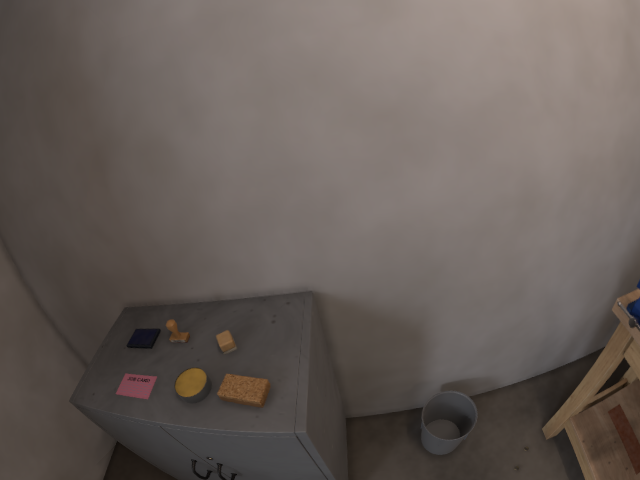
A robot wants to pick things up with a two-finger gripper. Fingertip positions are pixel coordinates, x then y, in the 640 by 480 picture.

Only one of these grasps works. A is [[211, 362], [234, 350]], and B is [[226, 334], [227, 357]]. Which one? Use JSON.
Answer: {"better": "B", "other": "finger_hits_object"}

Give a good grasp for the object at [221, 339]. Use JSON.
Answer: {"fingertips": [[218, 349], [237, 340]]}

